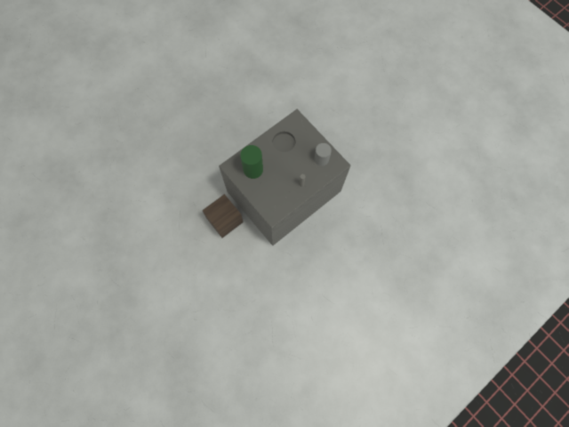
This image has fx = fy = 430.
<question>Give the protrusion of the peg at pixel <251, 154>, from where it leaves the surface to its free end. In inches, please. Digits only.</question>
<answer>1.4</answer>
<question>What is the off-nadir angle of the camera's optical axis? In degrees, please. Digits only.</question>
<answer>18</answer>
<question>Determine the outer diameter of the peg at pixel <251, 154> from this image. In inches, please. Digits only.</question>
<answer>0.8</answer>
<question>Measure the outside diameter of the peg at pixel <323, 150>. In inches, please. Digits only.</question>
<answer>0.6</answer>
